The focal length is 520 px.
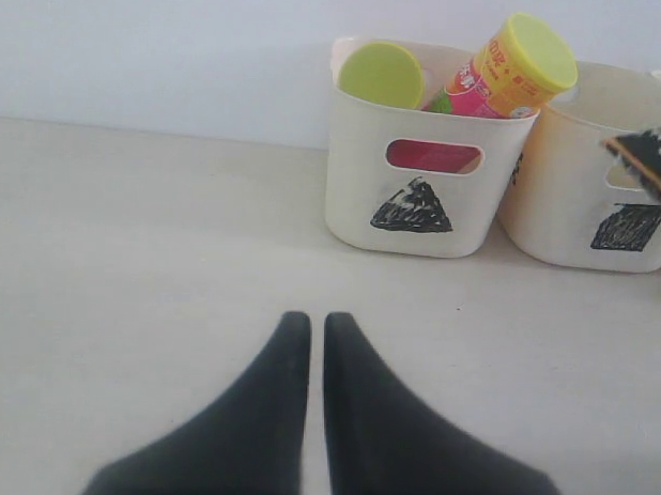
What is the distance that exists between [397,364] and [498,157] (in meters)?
0.186

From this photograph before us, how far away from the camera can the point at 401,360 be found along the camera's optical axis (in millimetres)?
385

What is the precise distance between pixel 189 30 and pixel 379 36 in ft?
0.706

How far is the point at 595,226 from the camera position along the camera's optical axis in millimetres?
470

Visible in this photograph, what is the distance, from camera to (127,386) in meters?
0.338

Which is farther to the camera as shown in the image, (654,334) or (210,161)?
(210,161)

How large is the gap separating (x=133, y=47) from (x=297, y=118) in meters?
0.205

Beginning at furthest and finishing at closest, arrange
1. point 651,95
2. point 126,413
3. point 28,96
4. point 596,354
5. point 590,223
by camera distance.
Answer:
point 28,96, point 651,95, point 590,223, point 596,354, point 126,413

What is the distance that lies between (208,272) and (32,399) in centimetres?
15.9

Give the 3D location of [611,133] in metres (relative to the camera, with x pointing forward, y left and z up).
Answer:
(0.413, -0.218, 0.089)

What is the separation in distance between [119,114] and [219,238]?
277 millimetres

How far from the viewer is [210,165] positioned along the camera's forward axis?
1.989 ft

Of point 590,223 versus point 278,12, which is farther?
point 278,12

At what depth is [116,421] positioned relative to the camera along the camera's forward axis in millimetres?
317

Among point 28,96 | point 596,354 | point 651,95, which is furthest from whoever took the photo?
point 28,96

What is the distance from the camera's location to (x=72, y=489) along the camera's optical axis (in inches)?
11.07

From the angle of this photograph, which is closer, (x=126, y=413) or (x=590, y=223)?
(x=126, y=413)

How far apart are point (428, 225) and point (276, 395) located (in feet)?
1.320

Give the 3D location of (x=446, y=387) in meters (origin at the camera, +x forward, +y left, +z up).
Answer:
(0.369, -0.080, -0.096)

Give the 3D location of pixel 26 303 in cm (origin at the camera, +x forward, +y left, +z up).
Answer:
(38.8, 22.2, -4.0)

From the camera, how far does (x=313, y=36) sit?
1.954 feet

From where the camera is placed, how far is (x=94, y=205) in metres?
0.506

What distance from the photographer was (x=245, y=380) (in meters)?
0.085
